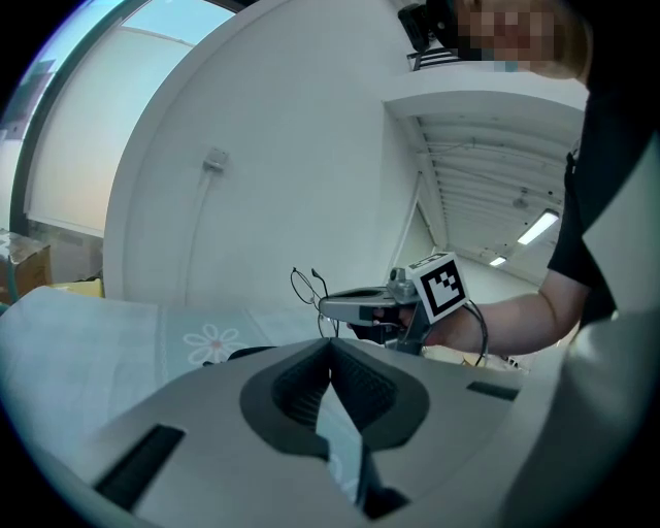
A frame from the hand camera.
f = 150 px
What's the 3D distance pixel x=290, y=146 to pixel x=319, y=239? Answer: 55.0 cm.
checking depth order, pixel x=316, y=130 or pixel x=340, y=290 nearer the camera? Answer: Pixel x=316, y=130.
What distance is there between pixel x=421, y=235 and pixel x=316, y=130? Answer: 317.2 cm.
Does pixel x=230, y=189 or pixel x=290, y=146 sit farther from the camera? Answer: Pixel x=290, y=146.
